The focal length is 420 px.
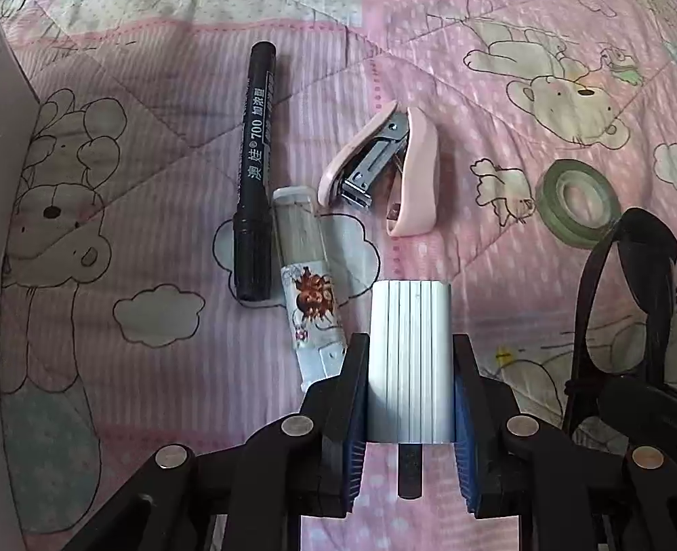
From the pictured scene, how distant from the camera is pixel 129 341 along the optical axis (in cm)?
15.0

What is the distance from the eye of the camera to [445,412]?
0.095m

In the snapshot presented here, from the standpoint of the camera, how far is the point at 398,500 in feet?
0.451

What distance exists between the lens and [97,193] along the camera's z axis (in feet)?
0.558

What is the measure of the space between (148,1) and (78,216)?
16.2 cm

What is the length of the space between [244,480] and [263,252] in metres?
0.102

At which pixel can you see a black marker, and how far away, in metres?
(256, 172), 0.166 metres

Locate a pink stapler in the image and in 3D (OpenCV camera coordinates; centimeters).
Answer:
(388,168), at (2.1, -4.6, 17.3)

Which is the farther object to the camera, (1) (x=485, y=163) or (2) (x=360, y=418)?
(1) (x=485, y=163)

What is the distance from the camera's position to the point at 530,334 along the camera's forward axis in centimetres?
16.1

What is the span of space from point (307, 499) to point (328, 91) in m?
0.183

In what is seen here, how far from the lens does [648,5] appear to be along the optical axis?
0.939 feet

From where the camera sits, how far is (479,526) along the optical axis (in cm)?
13.4

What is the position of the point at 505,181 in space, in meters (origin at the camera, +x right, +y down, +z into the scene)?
(0.080, -0.045, 0.186)

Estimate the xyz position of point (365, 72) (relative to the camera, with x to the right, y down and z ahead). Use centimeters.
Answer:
(1.2, -10.7, 20.2)

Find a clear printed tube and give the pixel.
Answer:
[311,280]

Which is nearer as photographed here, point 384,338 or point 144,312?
point 384,338

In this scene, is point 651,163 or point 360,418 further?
point 651,163

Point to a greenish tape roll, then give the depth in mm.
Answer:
[579, 199], 184 mm

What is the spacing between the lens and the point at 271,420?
0.145 meters

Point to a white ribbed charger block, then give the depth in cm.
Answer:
(408, 321), 10.2 cm

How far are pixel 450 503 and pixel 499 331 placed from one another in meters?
0.073
